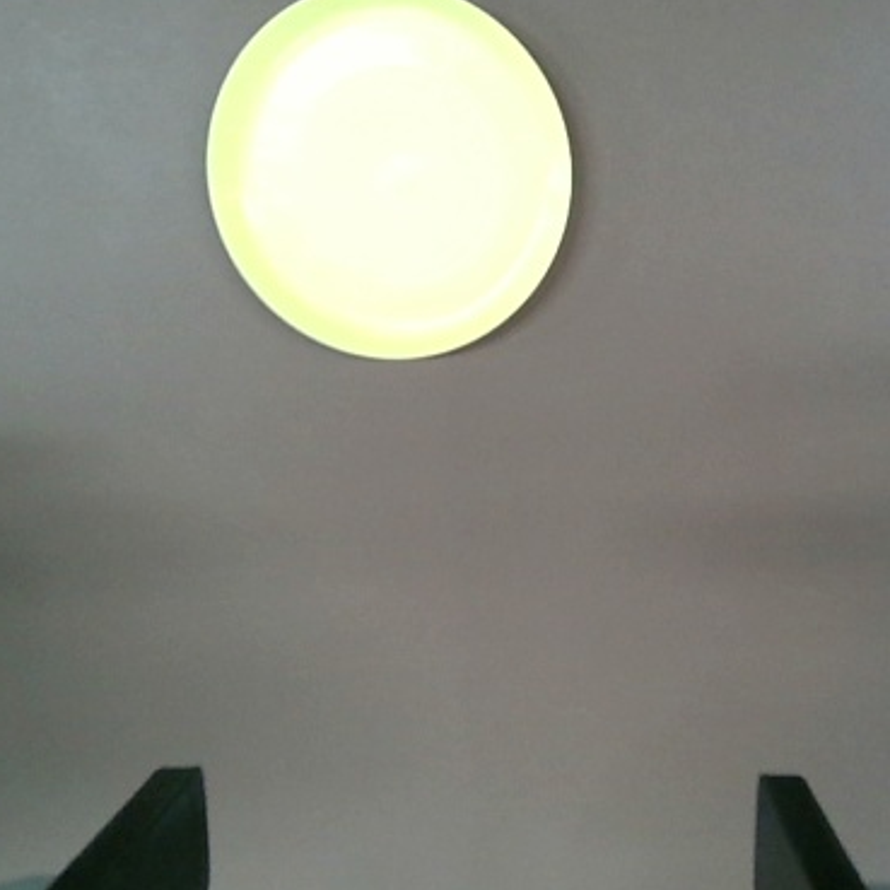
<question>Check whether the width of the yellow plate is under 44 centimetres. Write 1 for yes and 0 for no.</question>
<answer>1</answer>
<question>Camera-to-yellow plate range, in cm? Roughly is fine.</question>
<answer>48</answer>
